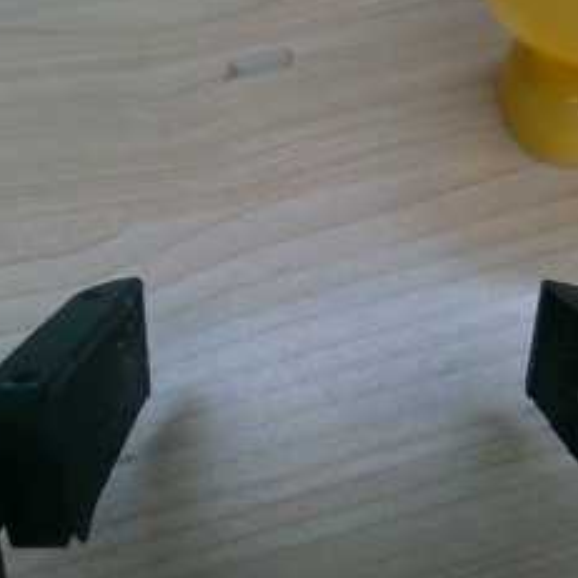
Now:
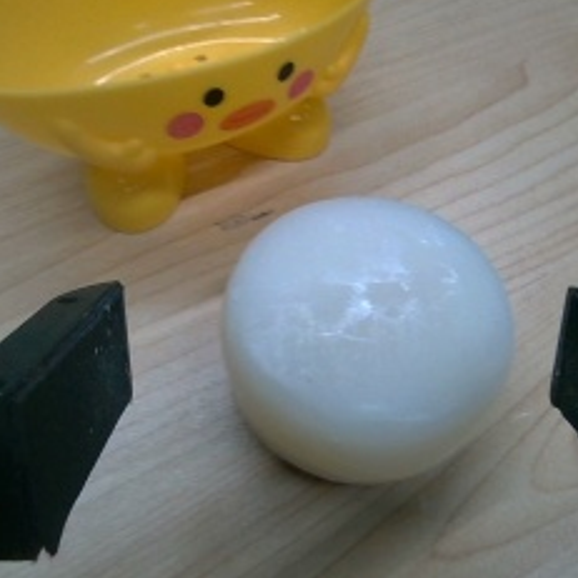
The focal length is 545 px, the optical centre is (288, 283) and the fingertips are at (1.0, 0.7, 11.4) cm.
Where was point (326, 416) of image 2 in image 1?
out of view
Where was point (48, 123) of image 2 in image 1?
out of view
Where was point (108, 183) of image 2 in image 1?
[557, 101]
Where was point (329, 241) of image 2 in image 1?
out of view
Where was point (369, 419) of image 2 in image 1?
out of view
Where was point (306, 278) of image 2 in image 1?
out of view
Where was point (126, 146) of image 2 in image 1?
out of view
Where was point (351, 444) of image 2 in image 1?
out of view
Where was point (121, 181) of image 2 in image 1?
[573, 100]
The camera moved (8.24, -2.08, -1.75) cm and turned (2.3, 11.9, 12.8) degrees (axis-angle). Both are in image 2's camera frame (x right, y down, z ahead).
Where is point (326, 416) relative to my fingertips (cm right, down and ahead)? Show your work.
In image 1: out of view, so can't triangulate
Depth by eye ≈ 10.5 cm
Right of the camera = (x - centre x) · depth / focal length = (326 - 288) · 10.5 / 545 = 0.7 cm
Down from the camera = (y - centre y) · depth / focal length = (416 - 283) · 10.5 / 545 = 2.6 cm
From the fingertips = (right, down, depth) - fingertips = (0.7, 2.6, 10.5) - (1.0, 0.7, 11.4) = (-0.3, 1.9, -0.9) cm
Between the fingers? maybe
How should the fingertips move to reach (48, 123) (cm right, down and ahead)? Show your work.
In image 1: out of view, so can't triangulate
Depth by eye ≈ 13.2 cm
Right of the camera = (x - centre x) · depth / focal length = (48 - 288) · 13.2 / 545 = -5.8 cm
Down from the camera = (y - centre y) · depth / focal length = (123 - 283) · 13.2 / 545 = -3.9 cm
From the fingertips = (right, down, depth) - fingertips = (-5.8, -3.9, 13.2) - (1.0, 0.7, 11.4) = (-6.8, -4.6, 1.8) cm
Between the fingers? no
